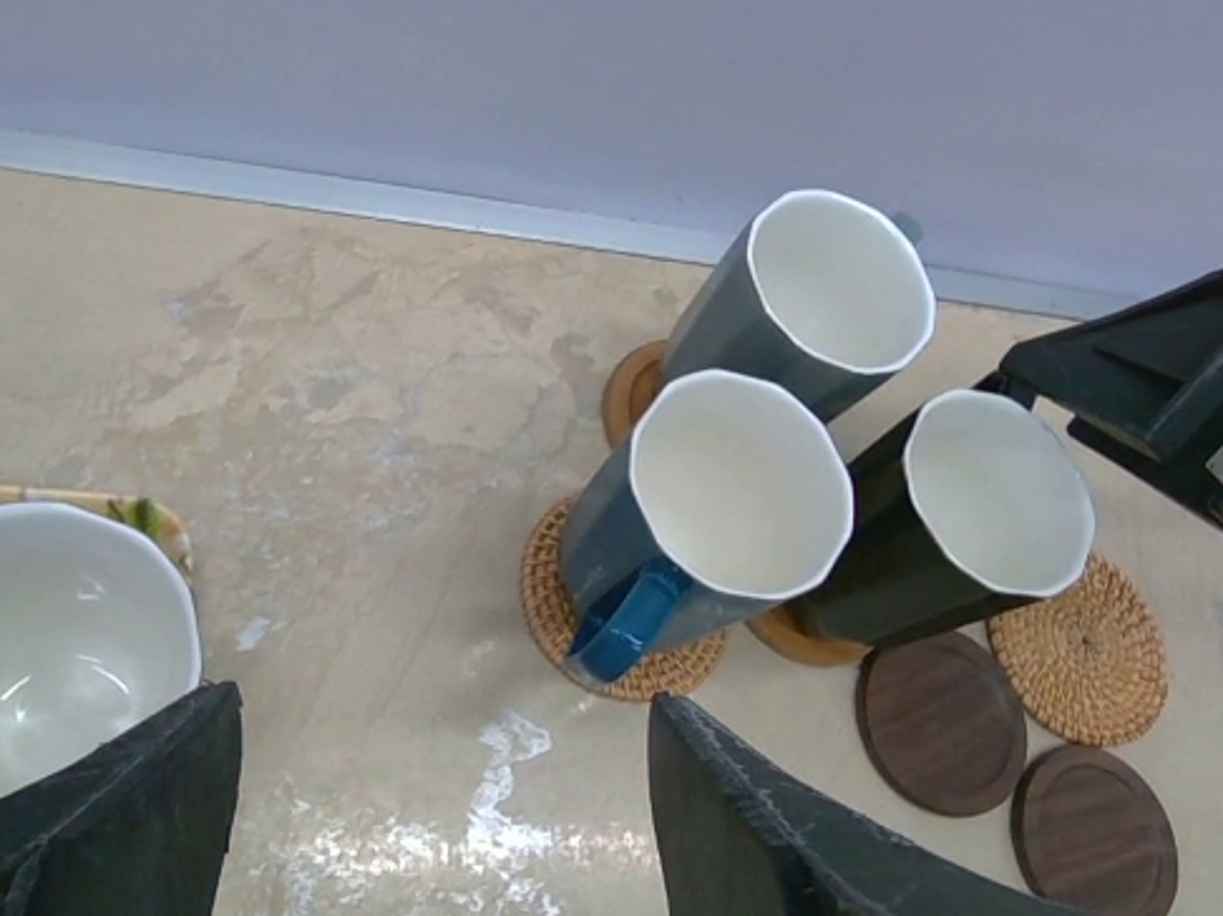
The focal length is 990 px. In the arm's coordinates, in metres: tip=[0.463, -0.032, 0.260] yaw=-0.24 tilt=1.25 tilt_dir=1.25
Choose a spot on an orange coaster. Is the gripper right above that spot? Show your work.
Orange coaster: pixel (635, 381)
Spot straight below the gripper: (307, 859)
Error right in the picture ≈ 0.139 m
Error up in the picture ≈ 0.223 m
Picture right, in the arm's axes = (cos(yaw), sin(yaw)) = (cos(-0.24), sin(-0.24)) = (0.971, -0.238)
Picture up, in the arm's axes = (-sin(yaw), cos(yaw)) = (0.238, 0.971)
Move = error right · picture right + error up · picture up = 0.139 · (0.971, -0.238) + 0.223 · (0.238, 0.971) = (0.188, 0.183) m
Target = tip + move = (0.463, -0.032) + (0.188, 0.183) = (0.651, 0.151) m
Distance to move = √(0.188² + 0.183²) = 0.262 m
Lined up (within 0.02 m)? 0.262 ≥ 0.02, so no
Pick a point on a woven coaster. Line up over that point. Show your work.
Woven coaster: pixel (673, 670)
Spot straight below the gripper: (307, 859)
Error right in the picture ≈ 0.150 m
Error up in the picture ≈ 0.082 m
Picture right, in the arm's axes = (cos(yaw), sin(yaw)) = (cos(-0.24), sin(-0.24)) = (0.971, -0.238)
Picture up, in the arm's axes = (-sin(yaw), cos(yaw)) = (0.238, 0.971)
Move = error right · picture right + error up · picture up = 0.150 · (0.971, -0.238) + 0.082 · (0.238, 0.971) = (0.165, 0.044) m
Target = tip + move = (0.463, -0.032) + (0.165, 0.044) = (0.628, 0.012) m
Distance to move = √(0.165² + 0.044²) = 0.171 m
Lined up already (within 0.02 m)? 0.171 ≥ 0.02, so no
